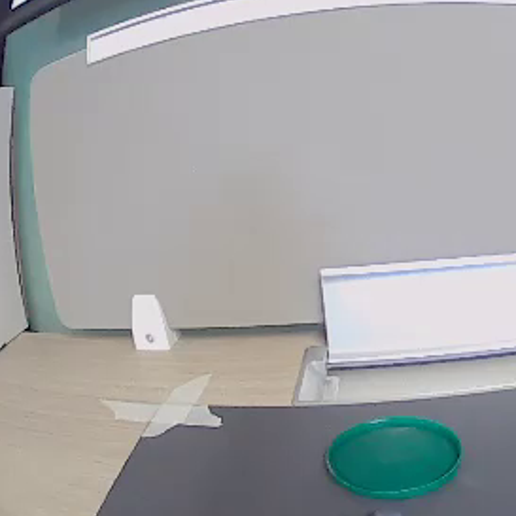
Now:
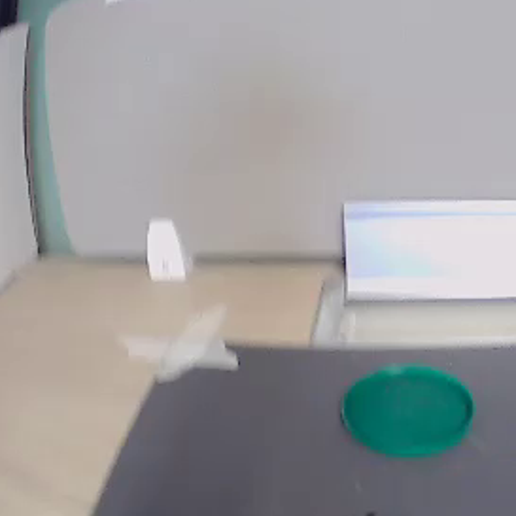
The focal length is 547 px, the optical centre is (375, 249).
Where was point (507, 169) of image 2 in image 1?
[480, 222]
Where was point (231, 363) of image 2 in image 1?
[215, 421]
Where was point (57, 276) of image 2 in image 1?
[46, 347]
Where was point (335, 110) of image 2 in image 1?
[307, 175]
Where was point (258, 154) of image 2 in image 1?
[234, 223]
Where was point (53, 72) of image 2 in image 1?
[36, 140]
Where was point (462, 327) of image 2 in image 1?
[447, 383]
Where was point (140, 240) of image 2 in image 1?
[125, 316]
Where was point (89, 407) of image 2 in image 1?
[77, 459]
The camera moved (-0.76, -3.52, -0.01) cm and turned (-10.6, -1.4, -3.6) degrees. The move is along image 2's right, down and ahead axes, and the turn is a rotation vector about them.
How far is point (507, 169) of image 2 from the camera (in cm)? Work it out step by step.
Match in image 1: (480, 222)
Lens distortion: too large to triangulate
Depth ≈ 48.2 cm
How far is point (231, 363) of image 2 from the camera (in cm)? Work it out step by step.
Match in image 1: (215, 421)
Lens distortion: too large to triangulate
Depth ≈ 39.6 cm
